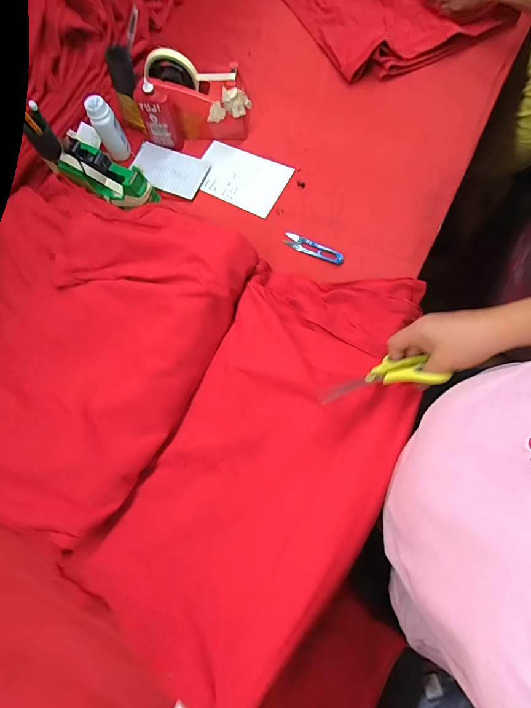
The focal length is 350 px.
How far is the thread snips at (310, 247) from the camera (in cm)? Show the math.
Edges: (284, 238), (343, 262)
True size ~ 10.6 cm
Size in the image = sqrt((343 - 284)**2 + (262 - 238)**2) = 64 px
Depth = focal length * true size / size in the image = 350 * 10.6 / 64 = 58.0 cm
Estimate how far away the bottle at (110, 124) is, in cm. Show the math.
Edges: (90, 95), (125, 161)
True size ~ 12.7 cm
Size in the image = sqrt((125 - 90)**2 + (161 - 95)**2) = 75 px
Depth = focal length * true size / size in the image = 350 * 12.7 / 75 = 59.3 cm
